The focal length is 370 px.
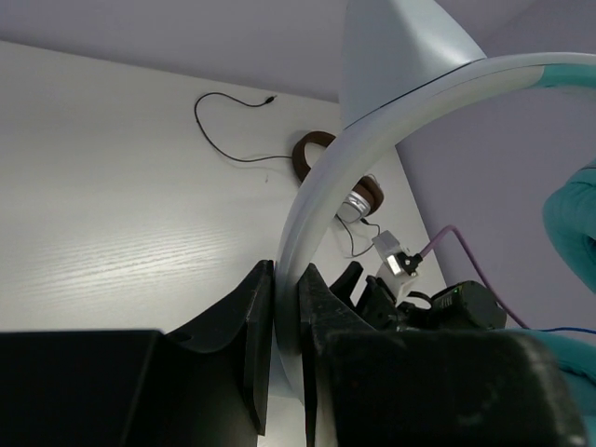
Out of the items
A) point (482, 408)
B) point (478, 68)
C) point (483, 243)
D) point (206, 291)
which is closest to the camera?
point (482, 408)

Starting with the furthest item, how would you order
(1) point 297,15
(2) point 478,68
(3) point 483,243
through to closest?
(3) point 483,243
(1) point 297,15
(2) point 478,68

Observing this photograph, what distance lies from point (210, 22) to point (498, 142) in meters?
0.631

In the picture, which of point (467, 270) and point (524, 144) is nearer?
point (524, 144)

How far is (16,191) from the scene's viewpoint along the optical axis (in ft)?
1.305

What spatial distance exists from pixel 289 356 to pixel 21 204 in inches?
16.30

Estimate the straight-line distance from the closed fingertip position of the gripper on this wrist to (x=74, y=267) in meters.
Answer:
0.362

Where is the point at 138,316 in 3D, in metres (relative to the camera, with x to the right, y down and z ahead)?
(-0.195, 0.105, 0.435)

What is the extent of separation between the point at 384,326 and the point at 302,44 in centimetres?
49.1

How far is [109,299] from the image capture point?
422 mm

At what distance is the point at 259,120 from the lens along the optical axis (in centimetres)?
67.4

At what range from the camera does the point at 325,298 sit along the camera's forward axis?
10.1 centimetres

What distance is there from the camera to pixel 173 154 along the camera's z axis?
53.9 centimetres

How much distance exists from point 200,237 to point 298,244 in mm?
428

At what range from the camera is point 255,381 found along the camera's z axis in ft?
0.287

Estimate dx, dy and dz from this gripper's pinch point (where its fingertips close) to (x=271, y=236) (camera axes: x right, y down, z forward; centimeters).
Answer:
(-4.3, -0.4, 45.5)

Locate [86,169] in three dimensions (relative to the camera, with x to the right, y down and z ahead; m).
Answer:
(-0.269, -0.075, 0.453)

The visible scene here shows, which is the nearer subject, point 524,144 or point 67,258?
point 67,258

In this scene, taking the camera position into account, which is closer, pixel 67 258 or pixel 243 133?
pixel 67 258

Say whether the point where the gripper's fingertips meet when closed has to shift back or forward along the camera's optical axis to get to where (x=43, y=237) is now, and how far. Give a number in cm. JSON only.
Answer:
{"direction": "forward", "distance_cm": 25.0}

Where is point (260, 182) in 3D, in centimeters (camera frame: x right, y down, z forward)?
(-6.9, -8.0, 62.6)

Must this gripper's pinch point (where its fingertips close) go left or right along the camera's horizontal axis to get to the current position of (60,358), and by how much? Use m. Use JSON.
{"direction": "left", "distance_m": 0.016}

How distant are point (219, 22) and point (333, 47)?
0.741ft

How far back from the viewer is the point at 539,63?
0.343ft

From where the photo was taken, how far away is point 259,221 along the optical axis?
1.960ft

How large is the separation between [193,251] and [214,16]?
13.12 inches

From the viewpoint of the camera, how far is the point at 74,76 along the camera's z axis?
480mm
